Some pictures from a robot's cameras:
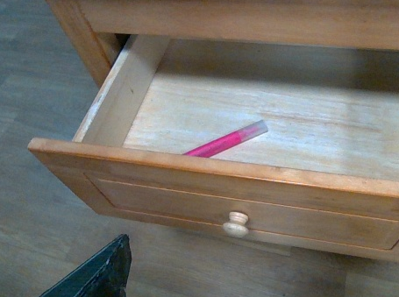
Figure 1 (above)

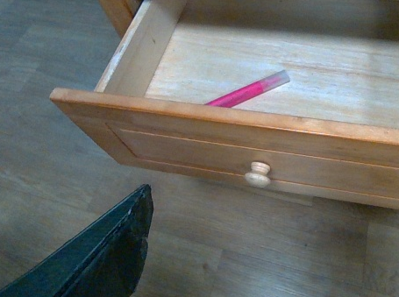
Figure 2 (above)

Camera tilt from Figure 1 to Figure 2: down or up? down
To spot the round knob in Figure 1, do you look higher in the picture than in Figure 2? no
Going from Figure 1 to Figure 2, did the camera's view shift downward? yes
